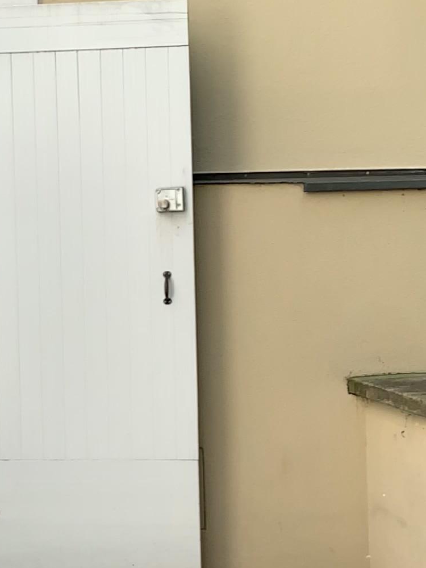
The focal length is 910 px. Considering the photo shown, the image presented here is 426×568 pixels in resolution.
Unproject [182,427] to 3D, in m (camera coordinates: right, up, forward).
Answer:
(-0.10, -0.49, 3.12)

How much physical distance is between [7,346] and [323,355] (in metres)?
1.13

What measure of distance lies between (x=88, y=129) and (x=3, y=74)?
0.35 metres

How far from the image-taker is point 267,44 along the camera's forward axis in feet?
11.0

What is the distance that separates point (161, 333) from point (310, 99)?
3.44ft

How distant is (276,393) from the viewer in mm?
3310

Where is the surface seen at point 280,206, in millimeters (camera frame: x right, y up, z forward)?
(244, 281, 3283)

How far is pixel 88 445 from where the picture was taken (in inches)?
123

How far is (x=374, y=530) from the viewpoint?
3304 mm

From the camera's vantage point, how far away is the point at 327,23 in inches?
133

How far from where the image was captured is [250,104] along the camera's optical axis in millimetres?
3358

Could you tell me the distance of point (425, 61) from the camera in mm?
3415

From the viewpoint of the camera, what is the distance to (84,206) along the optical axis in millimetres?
3087

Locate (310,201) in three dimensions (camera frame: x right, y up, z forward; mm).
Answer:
(351, 297, 3288)

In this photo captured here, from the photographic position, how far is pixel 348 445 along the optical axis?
335 cm
